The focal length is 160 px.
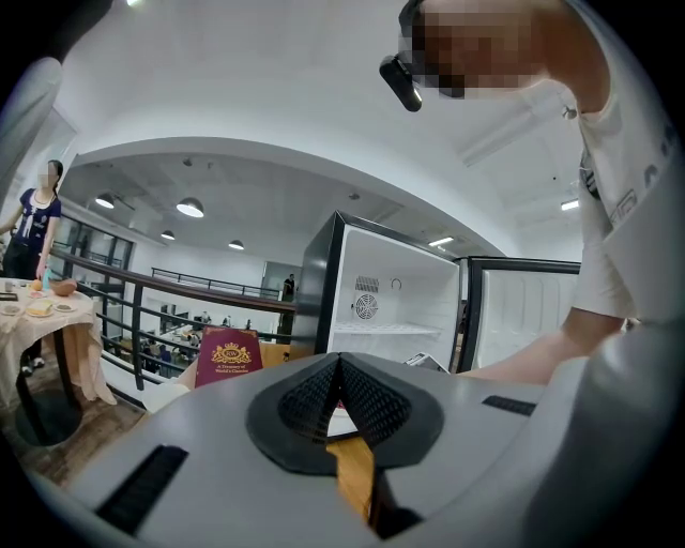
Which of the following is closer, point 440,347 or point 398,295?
point 440,347

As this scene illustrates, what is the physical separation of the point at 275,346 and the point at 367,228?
77.1 centimetres

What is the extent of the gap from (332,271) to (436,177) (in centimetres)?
219.2

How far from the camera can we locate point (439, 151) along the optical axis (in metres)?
1.720

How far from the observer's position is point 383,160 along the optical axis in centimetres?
134.1

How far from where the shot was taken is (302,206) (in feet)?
11.091

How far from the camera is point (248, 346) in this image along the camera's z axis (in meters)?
0.421

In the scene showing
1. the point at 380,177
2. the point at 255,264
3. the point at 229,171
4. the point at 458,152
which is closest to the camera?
the point at 380,177

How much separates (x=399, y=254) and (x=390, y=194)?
1.339 metres

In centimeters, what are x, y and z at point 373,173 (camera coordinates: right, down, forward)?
(29.9, -89.3, 126.7)

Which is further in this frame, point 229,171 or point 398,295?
point 229,171

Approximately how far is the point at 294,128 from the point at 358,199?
2119mm

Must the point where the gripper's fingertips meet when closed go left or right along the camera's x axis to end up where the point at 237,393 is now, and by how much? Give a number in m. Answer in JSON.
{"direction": "left", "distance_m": 0.052}

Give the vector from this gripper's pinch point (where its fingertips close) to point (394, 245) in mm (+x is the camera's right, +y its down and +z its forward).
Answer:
(111, -117, 222)

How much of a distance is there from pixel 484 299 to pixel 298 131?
1.630 meters

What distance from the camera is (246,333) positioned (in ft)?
1.501

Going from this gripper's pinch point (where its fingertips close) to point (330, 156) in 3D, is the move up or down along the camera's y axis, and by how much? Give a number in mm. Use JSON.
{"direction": "up", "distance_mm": 1016}

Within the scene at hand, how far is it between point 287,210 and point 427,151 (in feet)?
9.992

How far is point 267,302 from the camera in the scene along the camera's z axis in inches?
38.59

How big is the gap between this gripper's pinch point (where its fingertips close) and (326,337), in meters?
0.155

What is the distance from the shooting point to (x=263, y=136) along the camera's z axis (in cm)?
97.1

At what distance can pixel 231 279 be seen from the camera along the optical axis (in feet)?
17.850

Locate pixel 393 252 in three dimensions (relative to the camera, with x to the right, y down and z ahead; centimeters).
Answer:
(13.0, -5.6, 37.2)

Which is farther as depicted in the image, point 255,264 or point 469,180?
point 255,264

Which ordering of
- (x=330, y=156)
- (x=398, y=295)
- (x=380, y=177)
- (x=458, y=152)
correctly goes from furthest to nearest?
(x=458, y=152) → (x=380, y=177) → (x=330, y=156) → (x=398, y=295)

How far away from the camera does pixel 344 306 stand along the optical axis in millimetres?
489

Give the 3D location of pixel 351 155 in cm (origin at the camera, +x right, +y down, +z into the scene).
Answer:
(11.0, -104.0, 121.2)
